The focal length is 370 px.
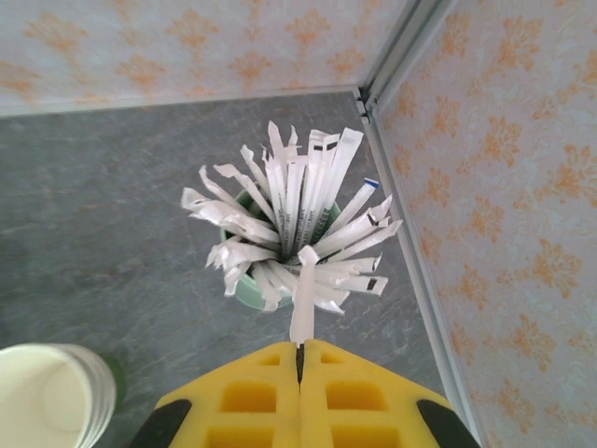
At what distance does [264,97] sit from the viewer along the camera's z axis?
536 mm

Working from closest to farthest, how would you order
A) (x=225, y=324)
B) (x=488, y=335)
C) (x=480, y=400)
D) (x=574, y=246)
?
(x=574, y=246)
(x=225, y=324)
(x=488, y=335)
(x=480, y=400)

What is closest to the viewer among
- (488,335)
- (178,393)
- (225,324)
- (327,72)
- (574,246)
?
(178,393)

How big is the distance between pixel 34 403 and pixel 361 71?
56.9 cm

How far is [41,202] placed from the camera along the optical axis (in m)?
0.425

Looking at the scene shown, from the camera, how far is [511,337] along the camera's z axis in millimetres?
417

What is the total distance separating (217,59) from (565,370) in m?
0.531

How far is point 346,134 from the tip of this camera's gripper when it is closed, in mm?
202

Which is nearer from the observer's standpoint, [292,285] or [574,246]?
[292,285]

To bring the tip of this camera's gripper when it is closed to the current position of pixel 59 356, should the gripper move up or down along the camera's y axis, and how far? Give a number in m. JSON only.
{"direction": "down", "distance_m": 0.056}

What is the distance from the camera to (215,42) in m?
0.451

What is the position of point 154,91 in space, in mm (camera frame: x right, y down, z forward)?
(-204, -180, 501)

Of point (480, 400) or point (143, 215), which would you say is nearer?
point (143, 215)

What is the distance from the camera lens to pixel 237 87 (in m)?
0.533

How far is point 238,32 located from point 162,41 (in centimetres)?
9.0

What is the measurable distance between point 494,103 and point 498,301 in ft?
0.747

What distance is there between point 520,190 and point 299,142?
11.25 inches

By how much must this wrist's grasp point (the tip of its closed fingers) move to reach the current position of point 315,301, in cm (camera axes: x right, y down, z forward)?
(0.9, 1.9, 15.3)

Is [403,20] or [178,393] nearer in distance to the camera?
[178,393]

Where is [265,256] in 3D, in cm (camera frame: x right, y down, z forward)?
(-3.0, 2.8, 29.4)

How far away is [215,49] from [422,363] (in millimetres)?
477

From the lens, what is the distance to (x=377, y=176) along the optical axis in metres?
0.531

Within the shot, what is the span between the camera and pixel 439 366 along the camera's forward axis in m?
0.462

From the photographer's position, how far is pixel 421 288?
1.619 feet

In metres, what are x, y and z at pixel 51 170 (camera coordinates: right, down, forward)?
(-0.304, -0.061, 0.439)

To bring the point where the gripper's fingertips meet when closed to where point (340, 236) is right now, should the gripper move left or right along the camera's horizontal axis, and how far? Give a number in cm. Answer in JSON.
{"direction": "right", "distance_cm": 3.0}

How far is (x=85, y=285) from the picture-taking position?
1.335ft
